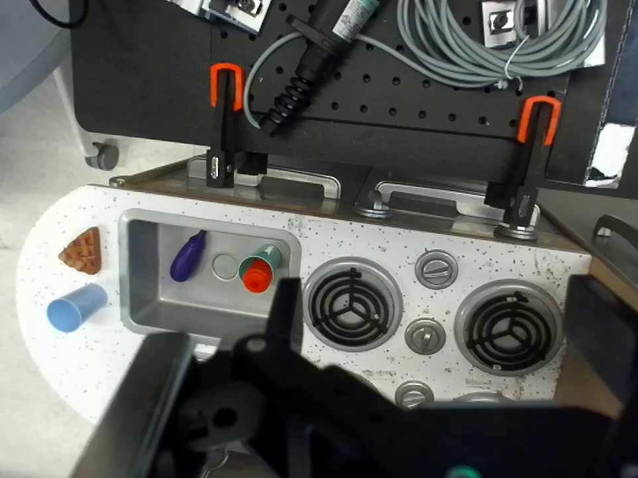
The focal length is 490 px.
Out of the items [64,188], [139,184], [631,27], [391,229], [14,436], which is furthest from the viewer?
[14,436]

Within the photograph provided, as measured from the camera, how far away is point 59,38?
0.74 meters

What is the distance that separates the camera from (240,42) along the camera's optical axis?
0.43 meters

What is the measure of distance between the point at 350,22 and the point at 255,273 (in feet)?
1.09

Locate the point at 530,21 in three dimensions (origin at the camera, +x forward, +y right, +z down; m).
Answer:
(0.385, 0.171, -0.177)

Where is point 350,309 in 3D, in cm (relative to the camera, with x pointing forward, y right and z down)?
(62.6, 4.1, 9.0)

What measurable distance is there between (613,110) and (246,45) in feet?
1.06

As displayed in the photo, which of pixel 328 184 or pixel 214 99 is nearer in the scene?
pixel 214 99

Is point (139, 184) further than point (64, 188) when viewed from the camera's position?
No

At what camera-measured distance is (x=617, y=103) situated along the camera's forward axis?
0.40 m

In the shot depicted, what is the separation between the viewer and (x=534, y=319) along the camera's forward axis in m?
0.59

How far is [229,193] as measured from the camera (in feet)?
2.25

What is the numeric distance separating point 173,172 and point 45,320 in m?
0.29

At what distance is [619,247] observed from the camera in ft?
2.02

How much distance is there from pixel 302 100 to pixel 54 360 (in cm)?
62.2

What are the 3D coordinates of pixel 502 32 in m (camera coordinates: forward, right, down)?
(0.384, 0.148, -0.167)

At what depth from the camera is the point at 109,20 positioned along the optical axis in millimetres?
452

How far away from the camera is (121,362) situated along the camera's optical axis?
767 millimetres

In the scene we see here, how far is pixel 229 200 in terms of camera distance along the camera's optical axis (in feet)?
2.14

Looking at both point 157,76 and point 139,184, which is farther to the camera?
point 139,184

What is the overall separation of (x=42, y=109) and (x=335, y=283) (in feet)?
3.45

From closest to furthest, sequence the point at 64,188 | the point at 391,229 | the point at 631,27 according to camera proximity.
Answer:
the point at 631,27
the point at 391,229
the point at 64,188

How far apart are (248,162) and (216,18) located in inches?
5.10
